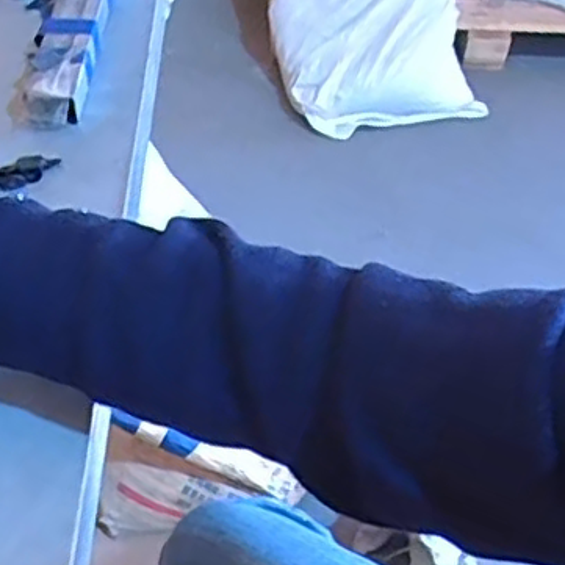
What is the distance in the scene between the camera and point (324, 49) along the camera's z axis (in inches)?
75.84

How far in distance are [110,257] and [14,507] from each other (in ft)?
0.373

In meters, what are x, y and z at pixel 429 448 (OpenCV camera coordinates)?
(0.050, 0.057, 0.295)

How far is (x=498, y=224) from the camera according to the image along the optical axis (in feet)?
6.186

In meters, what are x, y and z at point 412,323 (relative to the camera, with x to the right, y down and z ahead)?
(0.045, 0.014, 0.298)

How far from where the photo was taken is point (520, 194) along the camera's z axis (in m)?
1.923

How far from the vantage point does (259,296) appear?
0.326 metres

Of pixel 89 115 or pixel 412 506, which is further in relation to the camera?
pixel 89 115

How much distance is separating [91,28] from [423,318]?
0.358 metres

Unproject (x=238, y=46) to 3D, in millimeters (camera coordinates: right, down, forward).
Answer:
(-101, -551, 2029)

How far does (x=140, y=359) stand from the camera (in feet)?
1.124

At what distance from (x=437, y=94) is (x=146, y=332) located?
5.687ft

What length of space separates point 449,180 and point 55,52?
1.467 meters

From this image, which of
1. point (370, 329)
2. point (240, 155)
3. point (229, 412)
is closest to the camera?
point (370, 329)

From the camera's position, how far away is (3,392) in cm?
39.3

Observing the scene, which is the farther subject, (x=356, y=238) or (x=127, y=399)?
(x=356, y=238)

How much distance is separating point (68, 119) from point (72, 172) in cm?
3.5

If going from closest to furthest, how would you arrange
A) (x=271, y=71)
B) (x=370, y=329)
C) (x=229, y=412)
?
(x=370, y=329) → (x=229, y=412) → (x=271, y=71)

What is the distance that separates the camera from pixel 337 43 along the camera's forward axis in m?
1.924

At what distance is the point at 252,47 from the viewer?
207.0cm

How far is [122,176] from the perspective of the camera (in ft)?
1.674

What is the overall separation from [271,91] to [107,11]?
1.399 m

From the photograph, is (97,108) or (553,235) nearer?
(97,108)
